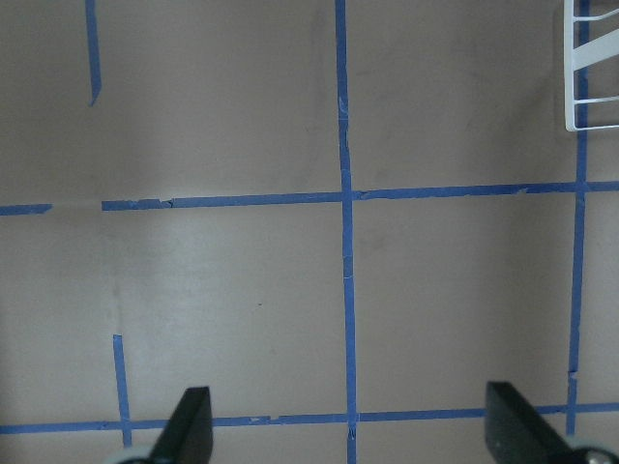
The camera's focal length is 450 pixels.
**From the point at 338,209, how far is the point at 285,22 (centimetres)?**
About 19.1 centimetres

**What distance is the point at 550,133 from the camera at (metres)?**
About 0.452 metres

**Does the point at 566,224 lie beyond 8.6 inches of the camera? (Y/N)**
Y

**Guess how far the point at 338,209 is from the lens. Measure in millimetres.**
About 462 millimetres

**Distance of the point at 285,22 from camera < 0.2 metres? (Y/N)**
N

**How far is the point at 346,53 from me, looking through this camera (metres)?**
About 0.443 metres

